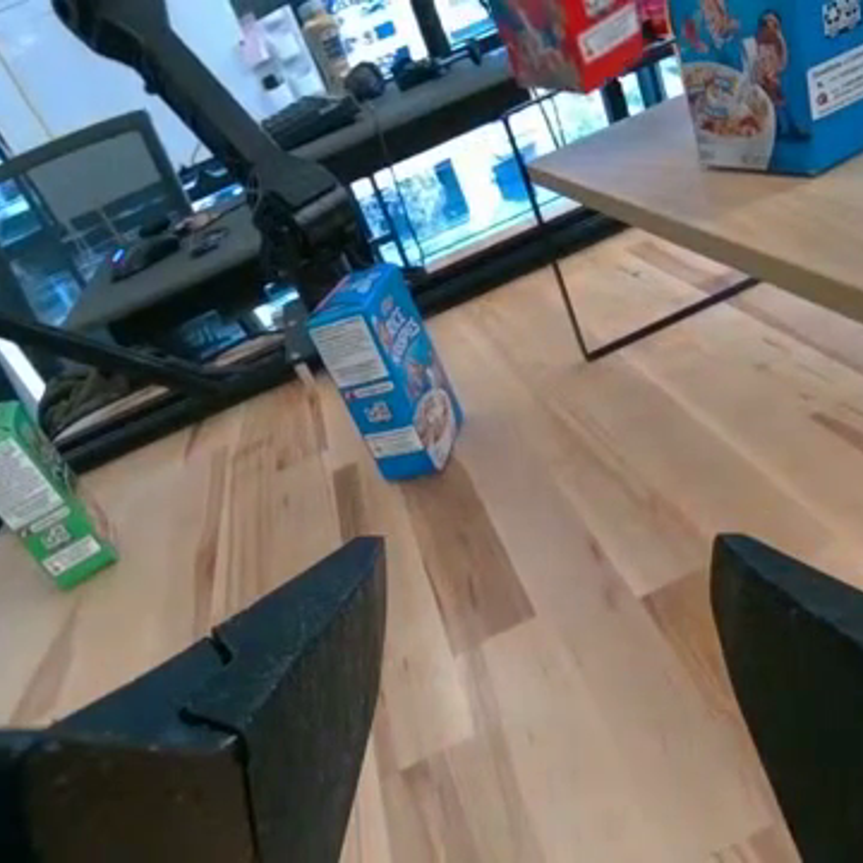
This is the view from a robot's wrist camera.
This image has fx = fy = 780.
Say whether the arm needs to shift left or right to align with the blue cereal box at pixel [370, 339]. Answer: Left
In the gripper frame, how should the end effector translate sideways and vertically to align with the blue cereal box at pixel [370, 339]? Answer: 80 mm left / 55 mm down
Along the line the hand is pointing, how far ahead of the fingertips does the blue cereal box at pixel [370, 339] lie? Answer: Around 356 mm
